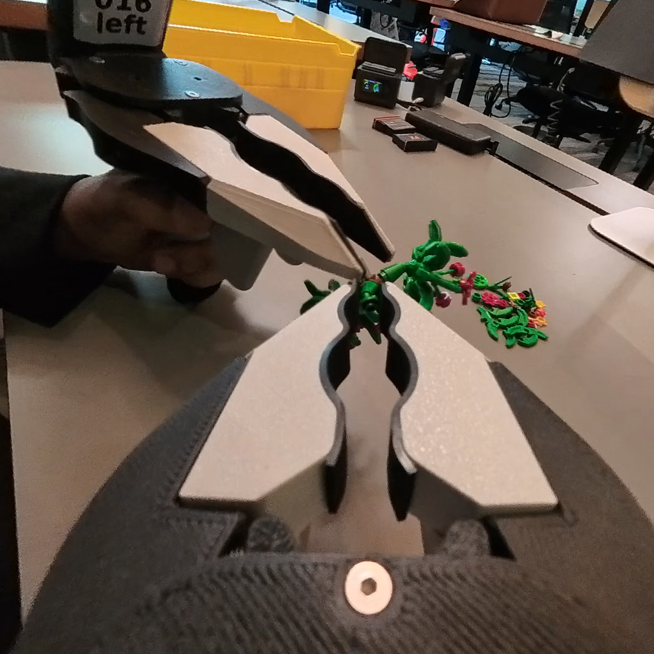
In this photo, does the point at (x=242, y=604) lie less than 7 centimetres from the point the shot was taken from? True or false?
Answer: True
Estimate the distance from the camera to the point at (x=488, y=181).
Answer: 48.0 centimetres
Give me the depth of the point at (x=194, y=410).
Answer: 8.4 centimetres
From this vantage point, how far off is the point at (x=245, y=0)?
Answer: 102.8 centimetres
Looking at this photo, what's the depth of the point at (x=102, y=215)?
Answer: 21.7 centimetres
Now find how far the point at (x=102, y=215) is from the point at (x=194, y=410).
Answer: 17.6 centimetres
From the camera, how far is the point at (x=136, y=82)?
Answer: 17.5 centimetres
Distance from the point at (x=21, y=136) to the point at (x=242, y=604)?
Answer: 50.6 centimetres
